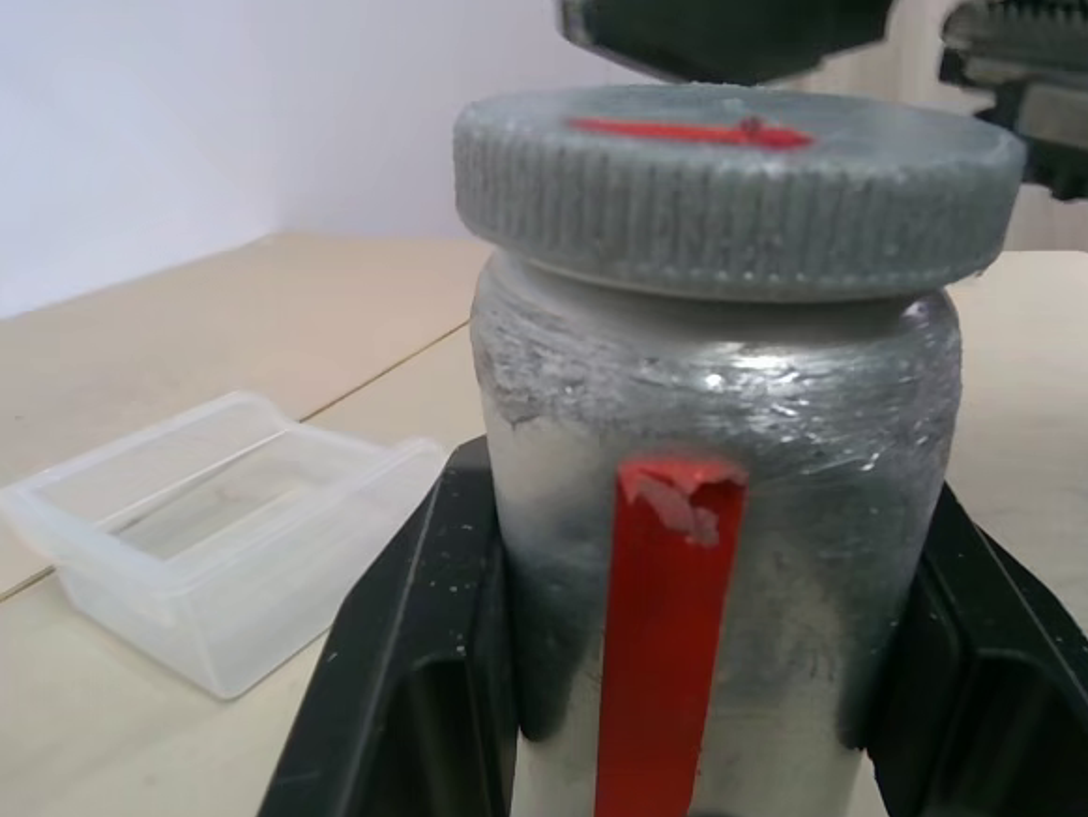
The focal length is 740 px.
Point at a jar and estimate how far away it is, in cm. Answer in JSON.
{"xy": [721, 514], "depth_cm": 5.6}
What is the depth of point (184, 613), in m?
0.190
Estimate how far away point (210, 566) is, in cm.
19.2
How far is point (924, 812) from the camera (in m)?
0.066
